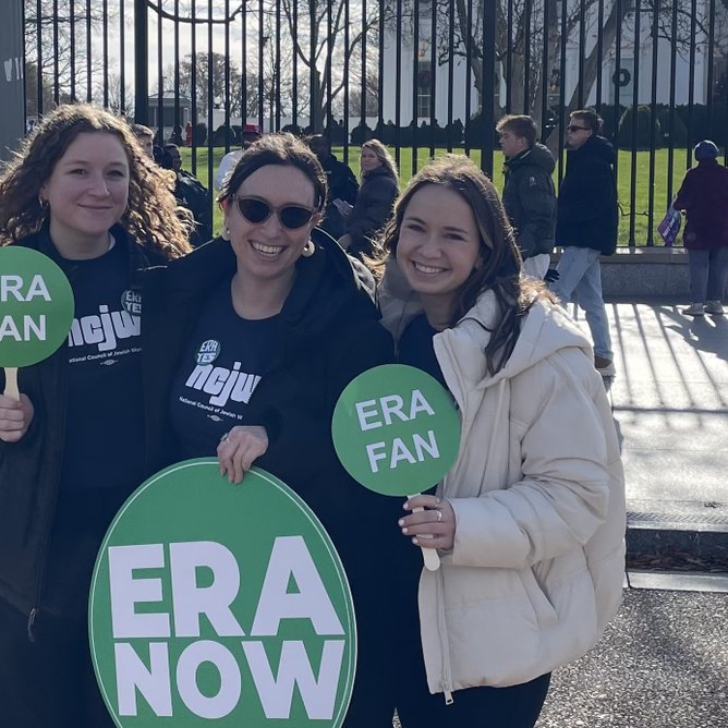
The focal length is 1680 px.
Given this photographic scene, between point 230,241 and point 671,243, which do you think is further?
point 671,243

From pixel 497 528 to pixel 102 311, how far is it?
102cm

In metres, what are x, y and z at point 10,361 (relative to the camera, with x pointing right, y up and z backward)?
(-0.68, 0.01, -3.22)

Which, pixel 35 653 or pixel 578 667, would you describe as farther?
pixel 578 667

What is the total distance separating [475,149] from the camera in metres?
27.4

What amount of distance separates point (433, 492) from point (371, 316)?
0.35m

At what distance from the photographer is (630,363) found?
39.3ft

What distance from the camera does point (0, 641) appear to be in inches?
132

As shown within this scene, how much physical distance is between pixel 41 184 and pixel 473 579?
1.25 m

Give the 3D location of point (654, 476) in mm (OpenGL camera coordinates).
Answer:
(1420, -552, -8246)

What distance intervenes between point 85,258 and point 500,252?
935 millimetres

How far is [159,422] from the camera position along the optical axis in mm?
3090

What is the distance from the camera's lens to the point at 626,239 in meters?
17.3

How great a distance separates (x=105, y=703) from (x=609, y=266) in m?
13.1

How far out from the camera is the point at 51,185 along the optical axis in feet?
11.0

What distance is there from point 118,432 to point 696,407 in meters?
7.45

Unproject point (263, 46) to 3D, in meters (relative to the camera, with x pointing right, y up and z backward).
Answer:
(-0.92, 2.89, -15.48)

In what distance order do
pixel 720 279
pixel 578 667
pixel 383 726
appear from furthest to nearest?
pixel 720 279 → pixel 578 667 → pixel 383 726

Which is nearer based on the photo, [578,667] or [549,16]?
[578,667]

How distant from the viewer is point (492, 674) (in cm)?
279

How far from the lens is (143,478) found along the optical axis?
3.26m

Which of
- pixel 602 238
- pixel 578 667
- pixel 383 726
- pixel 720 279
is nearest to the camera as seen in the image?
pixel 383 726

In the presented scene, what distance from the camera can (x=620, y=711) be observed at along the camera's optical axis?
16.9 feet
